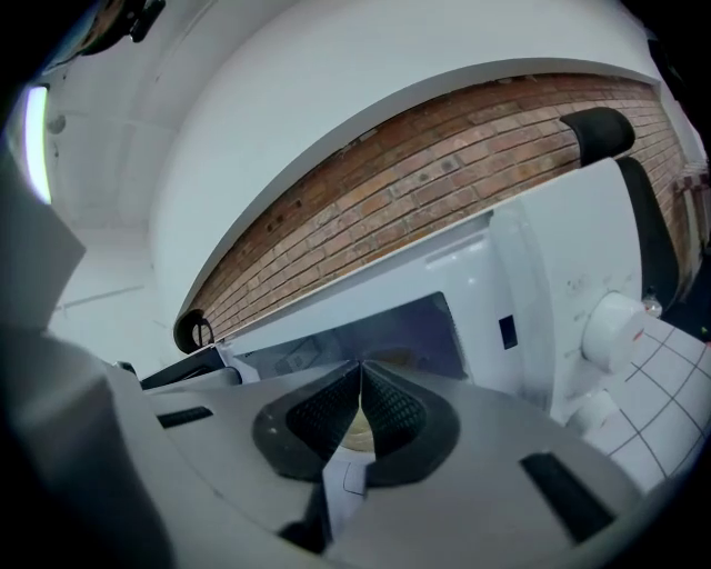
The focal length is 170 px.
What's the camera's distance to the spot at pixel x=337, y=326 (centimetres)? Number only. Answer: 12.4
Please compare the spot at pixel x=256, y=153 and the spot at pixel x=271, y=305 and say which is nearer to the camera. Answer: spot at pixel x=256, y=153
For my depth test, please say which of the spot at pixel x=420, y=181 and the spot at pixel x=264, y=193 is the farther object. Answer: spot at pixel x=264, y=193
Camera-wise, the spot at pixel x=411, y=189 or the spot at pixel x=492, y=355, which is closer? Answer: spot at pixel x=492, y=355
